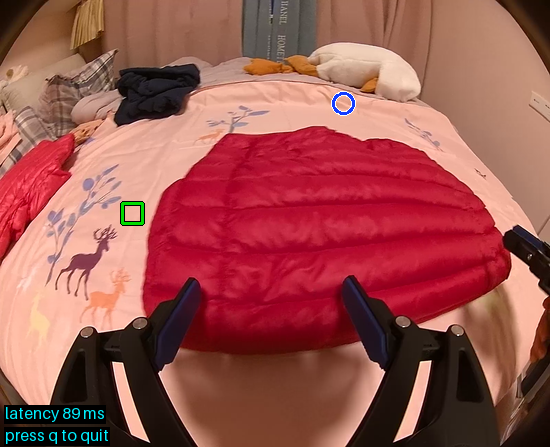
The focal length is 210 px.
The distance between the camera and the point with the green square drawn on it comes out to 25 centimetres.
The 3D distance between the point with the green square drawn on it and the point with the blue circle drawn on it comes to 66 centimetres.
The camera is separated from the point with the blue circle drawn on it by 58 centimetres.
